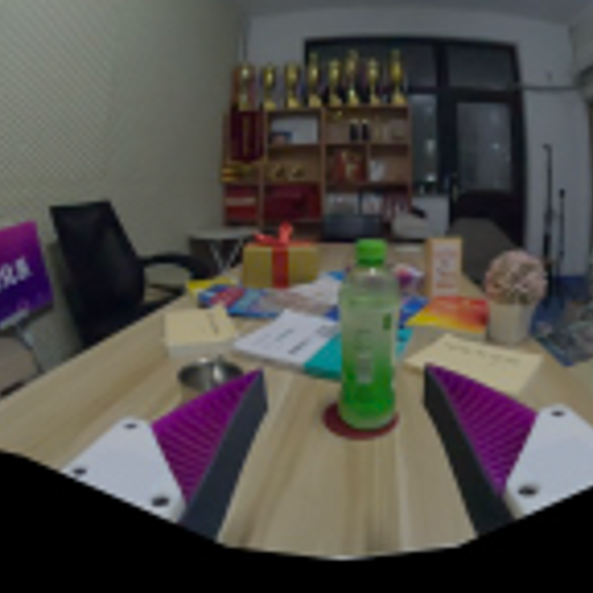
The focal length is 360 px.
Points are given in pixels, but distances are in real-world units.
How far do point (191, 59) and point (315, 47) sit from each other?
1323 mm

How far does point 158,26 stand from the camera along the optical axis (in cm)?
179.3

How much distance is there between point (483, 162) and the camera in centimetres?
289.6

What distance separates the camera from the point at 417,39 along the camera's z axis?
264.3cm

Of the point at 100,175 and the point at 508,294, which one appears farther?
the point at 100,175

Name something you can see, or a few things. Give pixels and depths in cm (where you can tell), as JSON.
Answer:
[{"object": "pale wooden table", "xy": [129, 393], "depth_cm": 44.3}, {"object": "purple sign", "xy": [2, 286]}, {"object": "clear bottle", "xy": [368, 339]}, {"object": "dark doorway", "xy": [471, 125], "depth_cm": 281.6}, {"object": "black chair", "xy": [100, 265], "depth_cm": 143.7}]

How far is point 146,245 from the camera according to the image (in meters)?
2.25

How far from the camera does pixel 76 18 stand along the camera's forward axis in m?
1.14

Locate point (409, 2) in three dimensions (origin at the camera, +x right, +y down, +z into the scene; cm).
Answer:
(100.3, -275.4, 242.6)

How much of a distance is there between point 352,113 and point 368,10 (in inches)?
47.14

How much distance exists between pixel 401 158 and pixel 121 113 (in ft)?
7.51

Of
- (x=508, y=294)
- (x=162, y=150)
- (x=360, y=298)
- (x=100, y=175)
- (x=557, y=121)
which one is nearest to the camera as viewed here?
(x=360, y=298)

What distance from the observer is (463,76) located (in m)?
2.68

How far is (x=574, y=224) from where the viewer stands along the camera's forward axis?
2.82 meters

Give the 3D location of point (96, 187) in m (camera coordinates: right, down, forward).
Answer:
(-1.146, -0.548, 1.729)

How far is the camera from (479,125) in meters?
2.80

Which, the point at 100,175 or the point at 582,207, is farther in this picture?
the point at 582,207

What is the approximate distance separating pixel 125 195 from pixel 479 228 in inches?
105.90
